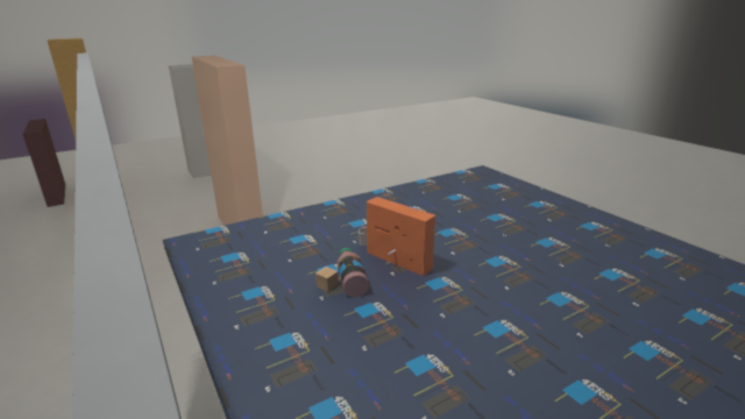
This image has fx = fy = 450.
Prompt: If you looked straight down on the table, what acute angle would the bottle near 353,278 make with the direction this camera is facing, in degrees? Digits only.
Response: 12

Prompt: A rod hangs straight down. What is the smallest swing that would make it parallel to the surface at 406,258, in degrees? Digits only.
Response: 0

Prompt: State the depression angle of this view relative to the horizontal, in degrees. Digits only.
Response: 24

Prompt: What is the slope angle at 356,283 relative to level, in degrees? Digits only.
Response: 90

